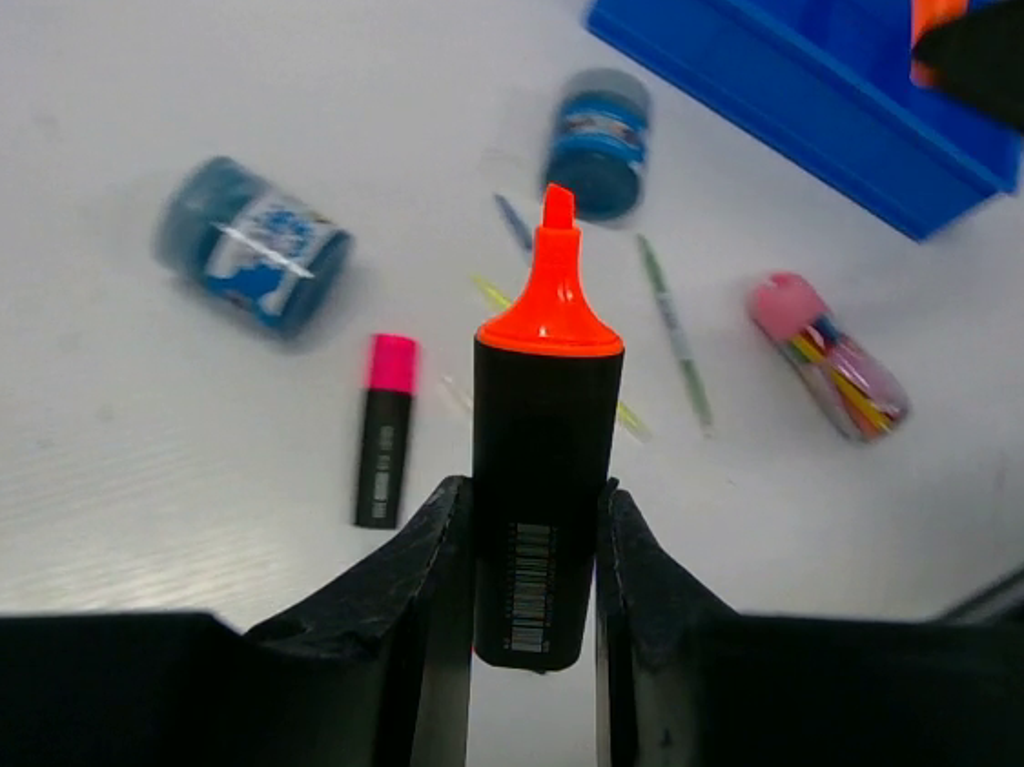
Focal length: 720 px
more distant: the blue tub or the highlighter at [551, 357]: blue tub
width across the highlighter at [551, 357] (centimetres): 3
